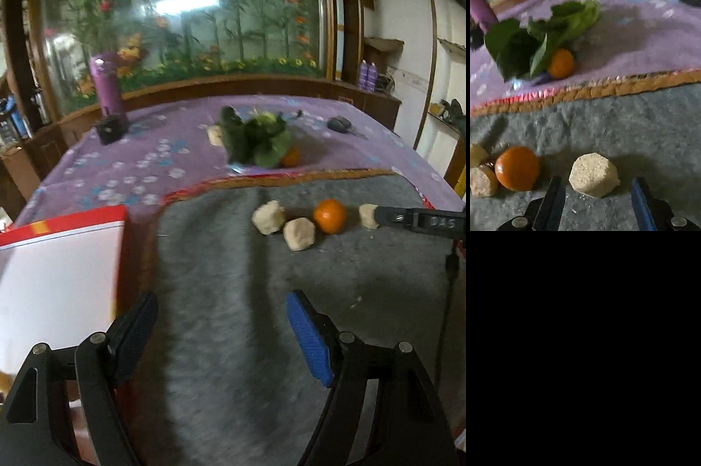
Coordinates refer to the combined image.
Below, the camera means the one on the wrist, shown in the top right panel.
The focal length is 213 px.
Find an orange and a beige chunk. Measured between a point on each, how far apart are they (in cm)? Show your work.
Orange: pixel (517, 167), depth ~ 14.2 cm
Beige chunk: pixel (593, 175), depth ~ 13.0 cm
Gap across the image ~ 5.5 cm
Depth gap = 14.2 - 13.0 = 1.2 cm
Straight-line distance = sqrt(gap across the image**2 + depth gap**2) = sqrt(5.5**2 + 1.2**2) = 5.6 cm
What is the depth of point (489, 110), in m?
0.228
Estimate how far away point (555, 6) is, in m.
0.186
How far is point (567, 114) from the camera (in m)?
0.188
